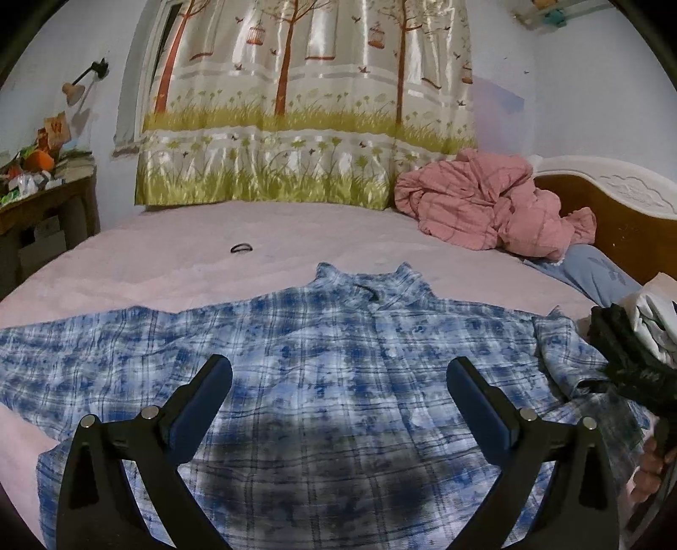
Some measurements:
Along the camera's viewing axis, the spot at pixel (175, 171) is 84.2 centimeters out.
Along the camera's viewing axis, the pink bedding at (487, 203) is 80.1 centimeters out.
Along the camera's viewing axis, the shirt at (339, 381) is 26.9 centimeters out.
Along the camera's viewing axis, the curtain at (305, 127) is 93.4 centimeters out.
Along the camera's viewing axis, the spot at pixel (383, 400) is 24.9 centimeters out.
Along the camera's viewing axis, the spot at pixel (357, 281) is 45.4 centimeters out.
